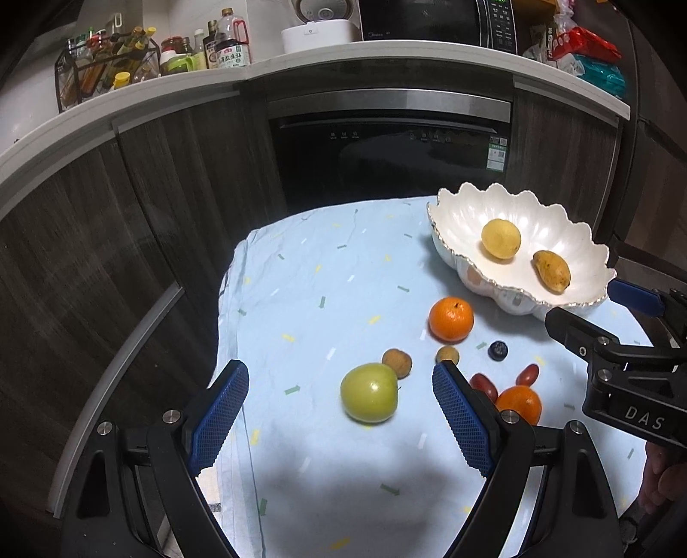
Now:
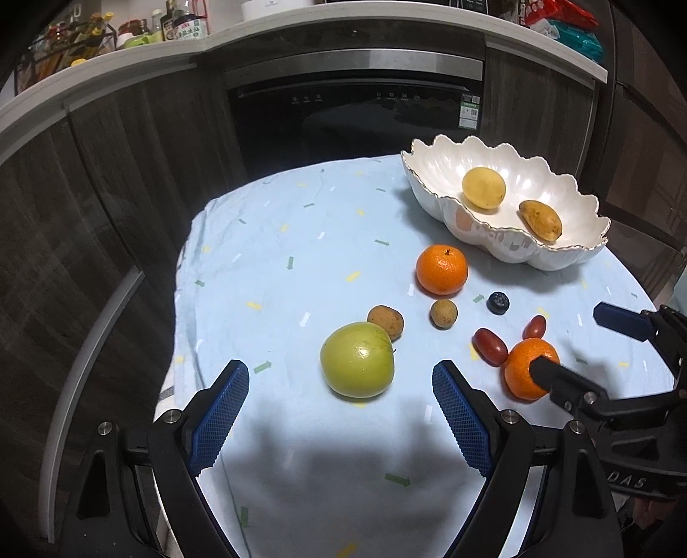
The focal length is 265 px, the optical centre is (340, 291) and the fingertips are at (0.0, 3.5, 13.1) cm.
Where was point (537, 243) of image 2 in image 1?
[536, 299]
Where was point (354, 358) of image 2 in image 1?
[366, 389]
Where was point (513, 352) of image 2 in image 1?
[501, 396]
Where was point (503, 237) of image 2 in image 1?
[506, 294]
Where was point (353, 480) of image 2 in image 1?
[354, 490]
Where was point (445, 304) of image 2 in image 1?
[449, 350]
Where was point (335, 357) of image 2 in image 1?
[351, 388]
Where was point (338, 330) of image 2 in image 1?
[356, 368]
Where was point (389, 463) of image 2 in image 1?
[386, 476]
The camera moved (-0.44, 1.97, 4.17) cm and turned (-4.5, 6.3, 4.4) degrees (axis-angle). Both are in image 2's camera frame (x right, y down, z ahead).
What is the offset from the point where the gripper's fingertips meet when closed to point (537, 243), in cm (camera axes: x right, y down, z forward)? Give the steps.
Same point in image 1: (536, 299)
Lens distortion: significant, but it mostly cancels in the depth
Corrected for the turn = (536, 299) rotated by (4.5, -6.3, -4.4) degrees = (494, 265)
Parallax in x = 494 − 537 = -43 px
Pixels from centre = 494 − 340 = 154 px
Depth = (focal length × move right − pixels from centre × move ahead) ÷ parallax = (265 × (-0.44) − 154 × 4.17) ÷ (-43) = (-116.6 − 642.18) ÷ (-43) = -758.78 ÷ (-43) = 17.6 cm
Right of the camera ≈ 16.7 cm
Down from the camera ≈ -4.1 cm
Offset = (right, down, depth) − fingertips = (16.7, -4.1, 17.6) − (0.0, 3.5, 13.1) = (16.7, -7.6, 4.5) cm
Between the fingers? no
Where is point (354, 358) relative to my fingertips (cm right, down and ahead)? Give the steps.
Same point in image 1: (366, 389)
Lens distortion: too large to triangulate
Depth ≈ 14.3 cm
Right of the camera = (x − centre x) × depth ÷ focal length = (354 − 340) × 14.3 ÷ 265 = 0.8 cm
Down from the camera = (y − centre y) × depth ÷ focal length = (358 − 291) × 14.3 ÷ 265 = 3.6 cm
Offset = (right, down, depth) − fingertips = (0.8, 3.6, 14.3) − (0.0, 3.5, 13.1) = (0.8, 0.1, 1.2) cm
Between the fingers? maybe
